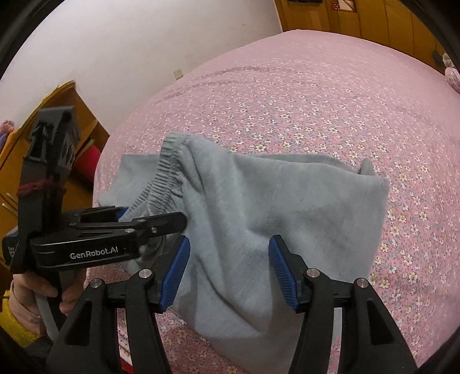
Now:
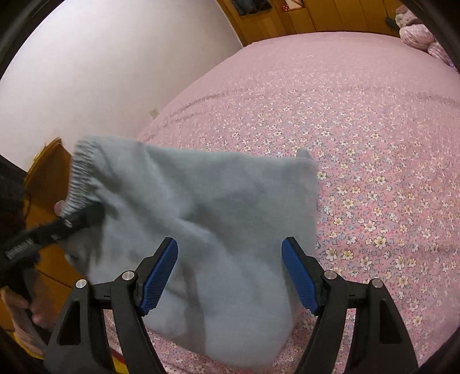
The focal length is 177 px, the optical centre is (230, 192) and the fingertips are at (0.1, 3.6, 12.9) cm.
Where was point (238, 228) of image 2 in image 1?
[302, 246]
